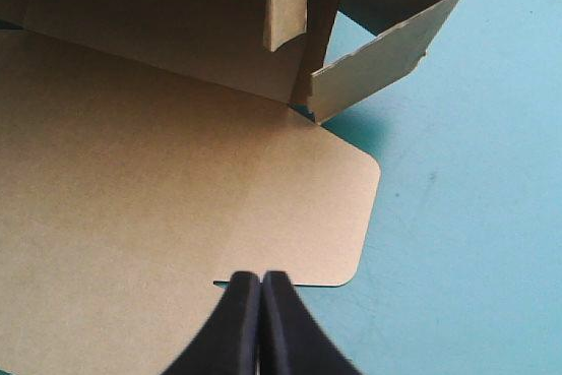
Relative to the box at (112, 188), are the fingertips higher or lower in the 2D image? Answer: lower
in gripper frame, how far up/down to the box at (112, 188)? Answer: 8.3 cm down
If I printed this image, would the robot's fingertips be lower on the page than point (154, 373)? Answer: nope
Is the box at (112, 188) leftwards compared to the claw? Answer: yep
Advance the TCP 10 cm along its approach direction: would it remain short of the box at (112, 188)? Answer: yep
